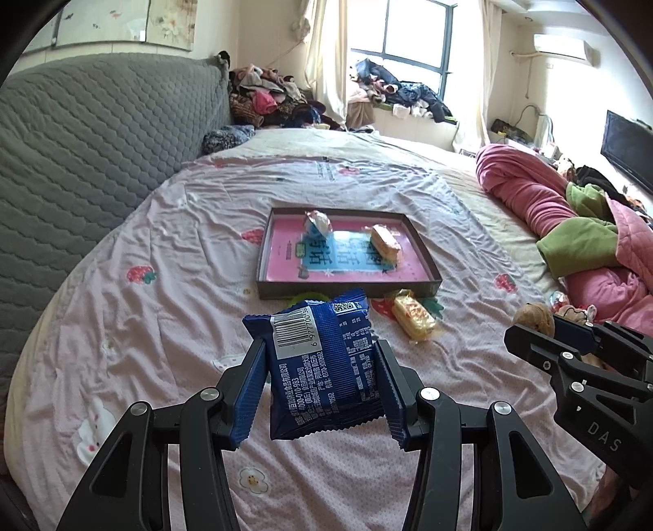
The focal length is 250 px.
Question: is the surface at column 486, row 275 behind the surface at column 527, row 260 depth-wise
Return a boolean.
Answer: false

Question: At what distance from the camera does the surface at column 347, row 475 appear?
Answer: 19.4 cm

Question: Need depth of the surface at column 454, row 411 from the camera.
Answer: 6.7 cm

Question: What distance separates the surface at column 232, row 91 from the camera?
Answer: 140.3 cm

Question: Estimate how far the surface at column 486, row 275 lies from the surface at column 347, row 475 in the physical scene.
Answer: 47.0 cm

